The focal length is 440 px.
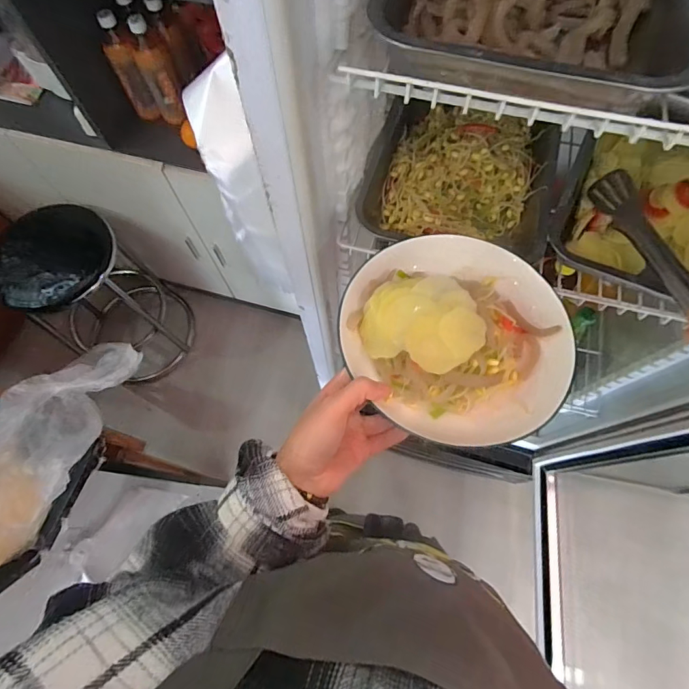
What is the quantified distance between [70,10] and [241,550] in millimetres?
958

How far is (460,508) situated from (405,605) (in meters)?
1.192

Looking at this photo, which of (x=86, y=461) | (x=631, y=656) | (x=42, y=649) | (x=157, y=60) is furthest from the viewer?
(x=631, y=656)

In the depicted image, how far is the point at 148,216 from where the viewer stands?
4.267 feet

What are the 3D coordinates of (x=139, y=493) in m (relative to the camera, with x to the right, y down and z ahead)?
(-0.367, 0.263, 0.782)

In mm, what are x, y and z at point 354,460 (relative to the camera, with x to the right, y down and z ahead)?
(9, 101, 395)

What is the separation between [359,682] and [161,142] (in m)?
1.125

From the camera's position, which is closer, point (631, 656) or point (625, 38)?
point (625, 38)

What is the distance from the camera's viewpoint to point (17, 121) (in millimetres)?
1003

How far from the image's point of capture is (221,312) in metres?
1.548

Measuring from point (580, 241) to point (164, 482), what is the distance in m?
0.804

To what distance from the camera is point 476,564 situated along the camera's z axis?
1.336m

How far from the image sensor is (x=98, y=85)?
0.854m

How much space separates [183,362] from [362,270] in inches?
49.62

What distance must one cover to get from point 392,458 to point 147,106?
1175 millimetres

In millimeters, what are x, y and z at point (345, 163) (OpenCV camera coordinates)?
(1, -193, 451)

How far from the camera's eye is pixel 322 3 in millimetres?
290

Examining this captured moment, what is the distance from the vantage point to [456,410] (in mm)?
391

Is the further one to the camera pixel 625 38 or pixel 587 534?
pixel 587 534

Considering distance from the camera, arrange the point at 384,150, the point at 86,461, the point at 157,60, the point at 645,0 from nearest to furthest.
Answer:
the point at 645,0, the point at 384,150, the point at 86,461, the point at 157,60

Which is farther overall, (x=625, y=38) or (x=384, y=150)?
(x=384, y=150)

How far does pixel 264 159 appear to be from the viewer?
15.00 inches

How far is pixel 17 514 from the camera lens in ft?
1.823
